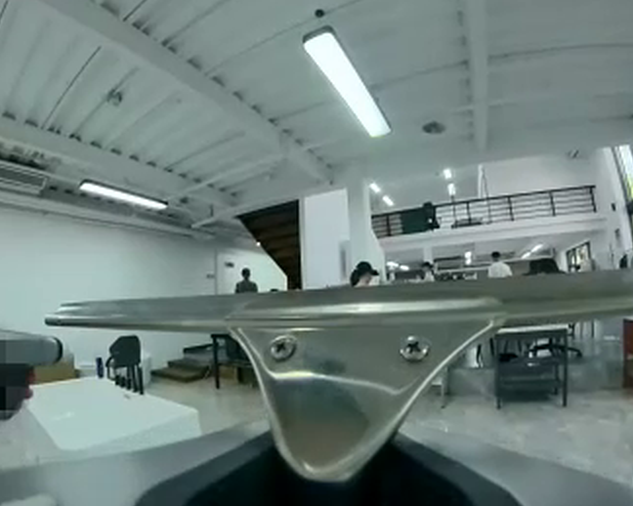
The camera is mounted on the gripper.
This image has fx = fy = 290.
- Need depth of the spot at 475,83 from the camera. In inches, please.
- 76.3 inches
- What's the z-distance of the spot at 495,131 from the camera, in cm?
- 287.7 centimeters
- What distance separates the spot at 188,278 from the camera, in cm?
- 545.6 centimeters
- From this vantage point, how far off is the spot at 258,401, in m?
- 3.204 meters
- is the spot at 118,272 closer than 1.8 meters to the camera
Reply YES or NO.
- NO
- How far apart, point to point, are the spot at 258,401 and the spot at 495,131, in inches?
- 162.4 inches
